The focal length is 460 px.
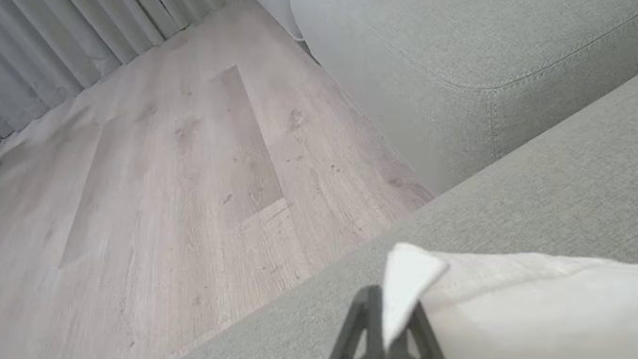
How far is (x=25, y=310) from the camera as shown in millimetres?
1358

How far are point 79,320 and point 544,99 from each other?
1161 millimetres

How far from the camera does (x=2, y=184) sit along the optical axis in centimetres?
249.9

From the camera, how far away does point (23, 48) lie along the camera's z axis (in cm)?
321.0

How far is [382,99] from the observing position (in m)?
0.759

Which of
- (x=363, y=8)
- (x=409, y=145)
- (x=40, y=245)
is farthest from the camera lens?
(x=40, y=245)

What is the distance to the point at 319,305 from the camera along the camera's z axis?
30.5cm

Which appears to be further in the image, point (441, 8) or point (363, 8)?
point (363, 8)

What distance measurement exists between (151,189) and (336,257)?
0.884 m

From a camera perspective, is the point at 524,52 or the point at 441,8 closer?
the point at 524,52

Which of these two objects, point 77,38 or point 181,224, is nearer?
point 181,224

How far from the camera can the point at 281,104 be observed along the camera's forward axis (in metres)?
1.599

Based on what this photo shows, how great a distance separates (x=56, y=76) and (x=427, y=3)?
3228 mm

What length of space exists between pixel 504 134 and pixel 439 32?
0.181 metres

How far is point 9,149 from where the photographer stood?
304.3 centimetres

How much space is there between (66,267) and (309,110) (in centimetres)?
85.6

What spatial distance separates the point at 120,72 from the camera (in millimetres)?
3196

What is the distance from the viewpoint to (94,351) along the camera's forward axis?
3.406 ft

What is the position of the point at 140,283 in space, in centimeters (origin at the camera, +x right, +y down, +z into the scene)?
(-43.5, 25.8, 116.8)

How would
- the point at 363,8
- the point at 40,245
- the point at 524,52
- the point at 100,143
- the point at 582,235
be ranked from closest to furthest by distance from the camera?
the point at 582,235
the point at 524,52
the point at 363,8
the point at 40,245
the point at 100,143

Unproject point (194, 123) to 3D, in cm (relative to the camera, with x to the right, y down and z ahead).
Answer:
(-45.4, -19.9, 185.2)

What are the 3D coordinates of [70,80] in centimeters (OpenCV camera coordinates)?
(-158.5, -61.6, 333.9)

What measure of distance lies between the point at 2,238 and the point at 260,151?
3.893ft
